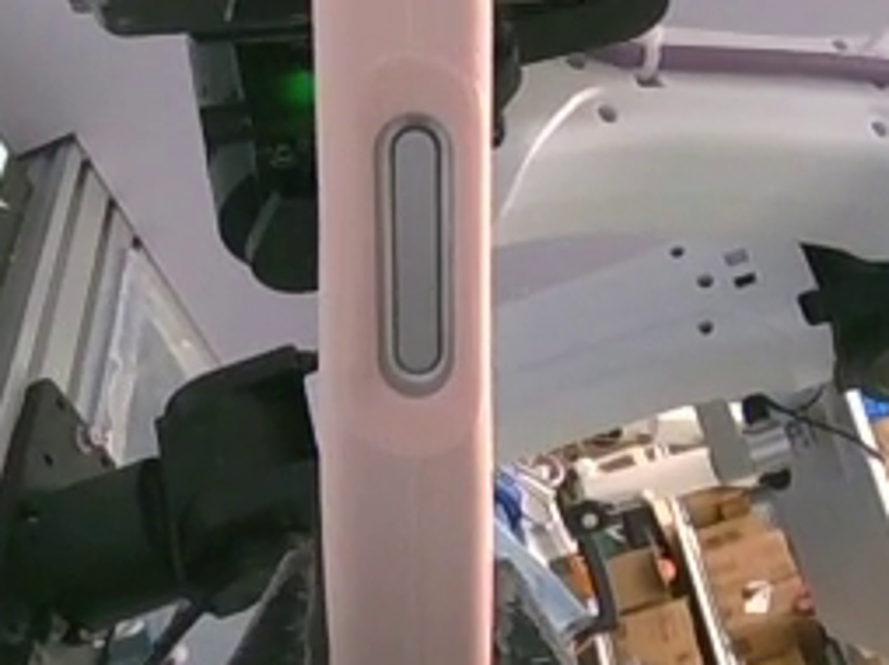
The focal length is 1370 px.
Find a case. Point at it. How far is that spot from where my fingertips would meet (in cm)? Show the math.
Where the fingertips would meet: at (411, 576), depth ≈ 14.9 cm
Case: at (407, 89), depth ≈ 9.3 cm
Ahead = object depth - fingertip depth = 9.3 - 14.9 = -5.6 cm
Right of the fingertips ≈ 0.0 cm
Down from the fingertips ≈ -4.0 cm
Straight-line distance = √(ahead² + right² + down²) = √((-5.6)² + 0.0² + (-4.0)²) = 6.9 cm
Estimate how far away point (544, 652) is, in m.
0.11
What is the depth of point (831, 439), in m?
1.14
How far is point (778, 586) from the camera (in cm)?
440.2
